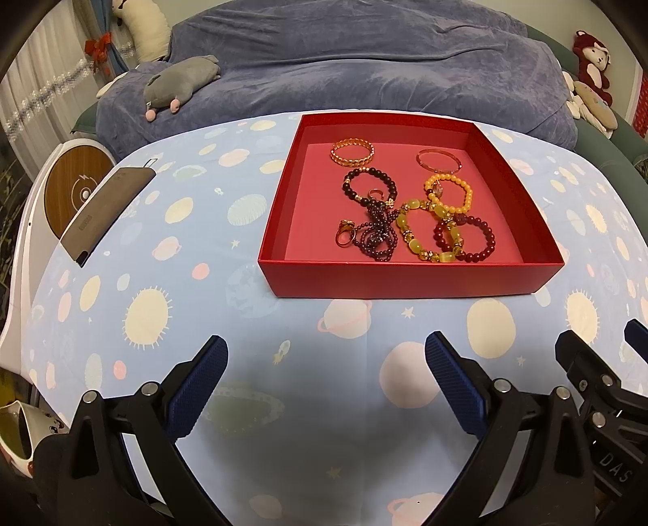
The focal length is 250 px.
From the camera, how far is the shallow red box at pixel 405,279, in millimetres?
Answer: ~160 mm
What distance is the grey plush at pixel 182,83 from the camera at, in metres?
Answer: ~0.697 m
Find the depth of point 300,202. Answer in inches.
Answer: ~10.0 in
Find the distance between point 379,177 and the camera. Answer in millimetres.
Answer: ~270 mm
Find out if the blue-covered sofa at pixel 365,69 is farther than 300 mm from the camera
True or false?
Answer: True
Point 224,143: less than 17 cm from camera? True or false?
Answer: False
